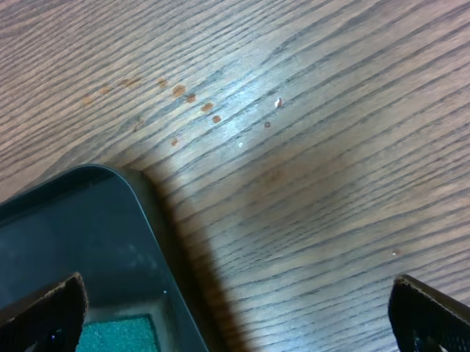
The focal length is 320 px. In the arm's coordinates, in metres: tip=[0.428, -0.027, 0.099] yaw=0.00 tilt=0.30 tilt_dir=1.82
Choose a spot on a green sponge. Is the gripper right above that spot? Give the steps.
Green sponge: pixel (122, 335)
Where the gripper would land: (250, 208)
Error right in the image: about -0.073 m
Error up in the image: about -0.071 m
Image right, in the arm's axes = (cos(yaw), sin(yaw)) = (cos(0.00), sin(0.00)) = (1.000, 0.000)
Image up, in the arm's axes = (-sin(yaw), cos(yaw)) = (0.000, 1.000)
Move = error right * image right + error up * image up = -0.073 * (1.000, 0.000) + (-0.071) * (0.000, 1.000) = (-0.073, -0.071) m
Target = tip + move = (0.428, -0.027) + (-0.073, -0.071) = (0.355, -0.098) m
Distance to move = sqrt((-0.073)^2 + (-0.071)^2) = 0.102 m
Lined up (within 0.02 m)? 0.102 >= 0.02, so no
